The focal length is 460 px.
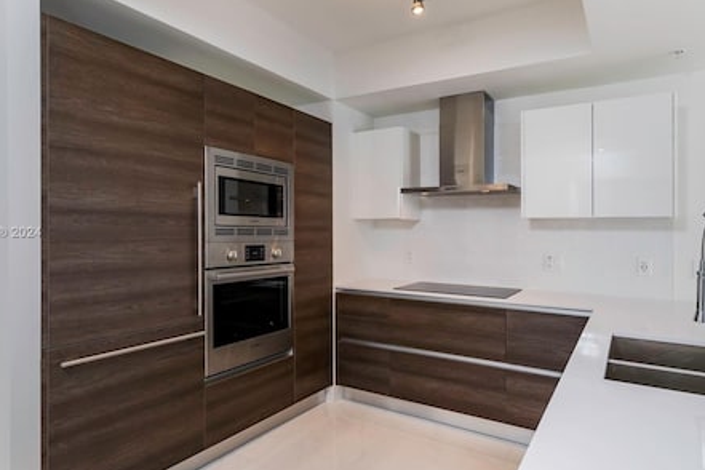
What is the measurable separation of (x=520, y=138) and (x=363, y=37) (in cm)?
129

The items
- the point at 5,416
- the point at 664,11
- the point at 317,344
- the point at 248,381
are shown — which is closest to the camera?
the point at 5,416

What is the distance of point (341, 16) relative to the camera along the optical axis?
285 centimetres

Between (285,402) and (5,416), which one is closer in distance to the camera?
(5,416)

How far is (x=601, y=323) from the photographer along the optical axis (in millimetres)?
1999

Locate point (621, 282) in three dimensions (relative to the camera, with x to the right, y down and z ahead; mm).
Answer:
(1745, 307, 2990)

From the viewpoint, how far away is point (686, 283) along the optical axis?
2.80 m

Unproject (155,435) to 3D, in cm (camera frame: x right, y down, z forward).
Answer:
(-93, 95, 216)

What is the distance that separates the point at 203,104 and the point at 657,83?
108 inches

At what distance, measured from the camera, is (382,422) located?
3.08 metres

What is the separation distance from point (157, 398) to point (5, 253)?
0.94m

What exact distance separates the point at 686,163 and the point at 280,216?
2525mm

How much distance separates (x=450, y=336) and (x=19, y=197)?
7.79ft

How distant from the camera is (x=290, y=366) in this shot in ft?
9.91

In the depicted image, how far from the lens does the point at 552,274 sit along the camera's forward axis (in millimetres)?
3221

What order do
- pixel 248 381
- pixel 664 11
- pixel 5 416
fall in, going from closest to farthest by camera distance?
pixel 5 416
pixel 664 11
pixel 248 381

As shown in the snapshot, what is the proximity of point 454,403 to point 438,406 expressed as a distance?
0.39ft

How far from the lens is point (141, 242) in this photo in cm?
209

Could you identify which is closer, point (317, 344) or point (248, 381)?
point (248, 381)

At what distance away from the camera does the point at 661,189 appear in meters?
2.61

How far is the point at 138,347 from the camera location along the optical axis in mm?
2063

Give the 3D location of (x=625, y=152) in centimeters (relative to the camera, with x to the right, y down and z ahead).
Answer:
(159, -48, 268)
